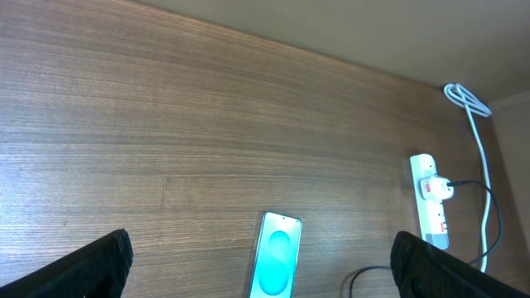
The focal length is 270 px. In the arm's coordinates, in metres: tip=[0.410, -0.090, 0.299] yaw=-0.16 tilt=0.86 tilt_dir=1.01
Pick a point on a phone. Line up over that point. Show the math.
Phone: pixel (280, 233)
Spot straight below the gripper: (170, 237)
Error right in the image ~ 0.165 m
Error up in the image ~ 0.009 m
Image right, in the arm's axes = (cos(yaw), sin(yaw)) = (cos(-0.16), sin(-0.16)) = (0.987, -0.159)
Image up, in the arm's axes = (-sin(yaw), cos(yaw)) = (0.159, 0.987)
Move = error right * image right + error up * image up = 0.165 * (0.987, -0.159) + 0.009 * (0.159, 0.987) = (0.164, -0.017) m
Target = tip + move = (0.410, -0.090) + (0.164, -0.017) = (0.574, -0.107) m
Distance to move = sqrt(0.164**2 + (-0.017)**2) = 0.165 m
Already lined up (within 0.02 m)? 0.165 >= 0.02, so no
